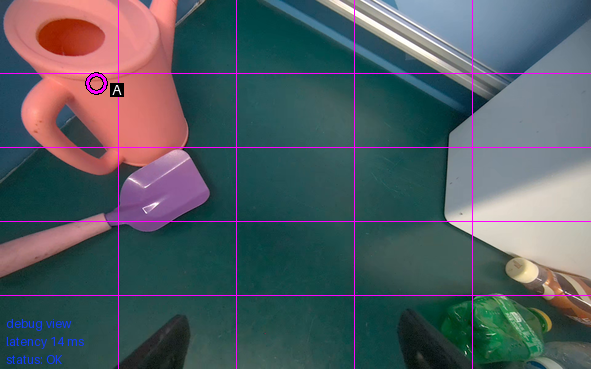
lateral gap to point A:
Left: 13.6 cm
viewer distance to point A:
14.6 cm
